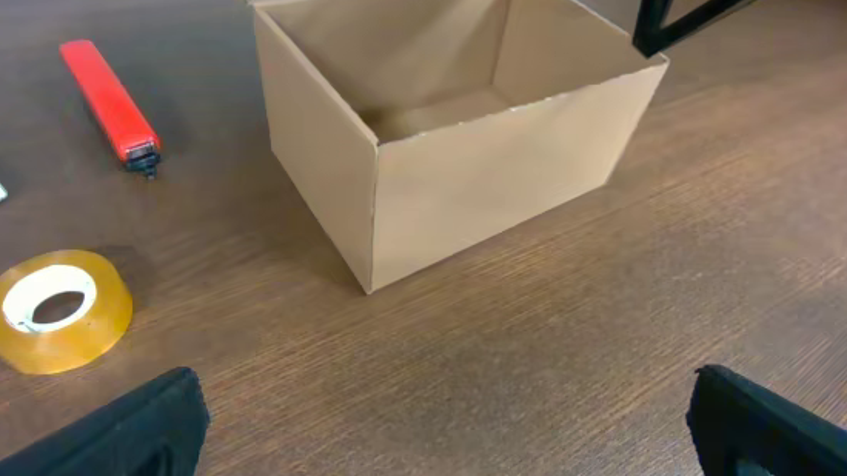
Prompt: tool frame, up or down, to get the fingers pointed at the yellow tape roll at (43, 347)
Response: down

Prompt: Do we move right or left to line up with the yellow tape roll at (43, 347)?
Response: left

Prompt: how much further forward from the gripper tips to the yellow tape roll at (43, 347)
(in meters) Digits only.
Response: 0.091

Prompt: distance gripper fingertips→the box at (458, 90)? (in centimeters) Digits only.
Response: 32.4

